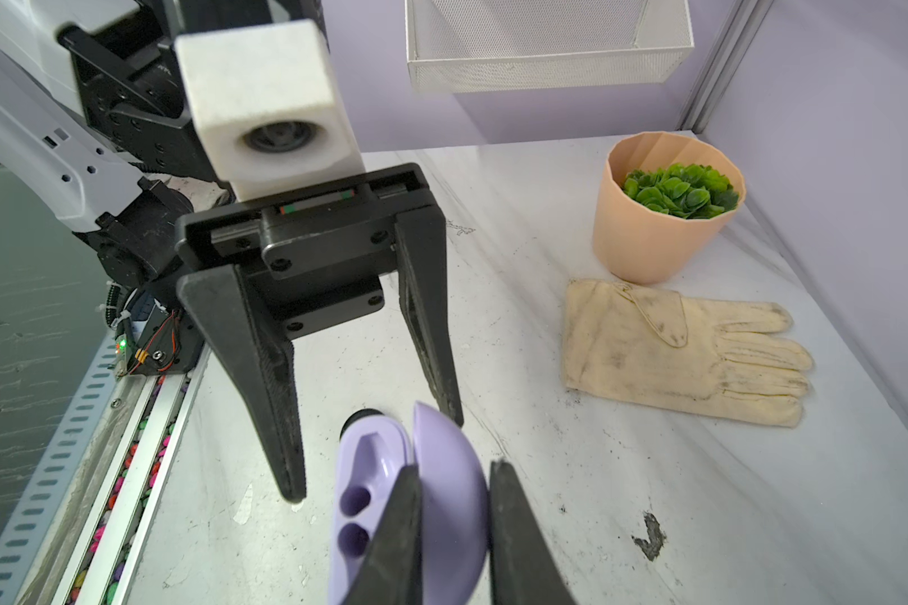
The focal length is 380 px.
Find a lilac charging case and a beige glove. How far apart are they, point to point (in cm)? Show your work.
Lilac charging case: at (374, 445), depth ≈ 11.1 cm
Beige glove: at (662, 349), depth ≈ 40.9 cm
Offset across the image ≈ 25.3 cm
Depth offset = 40.9 − 11.1 = 29.8 cm
Total distance = √(offset across the image² + depth offset²) = √(25.3² + 29.8²) = 39.1 cm
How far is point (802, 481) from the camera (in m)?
0.338
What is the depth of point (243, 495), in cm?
34.5
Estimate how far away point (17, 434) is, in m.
0.382
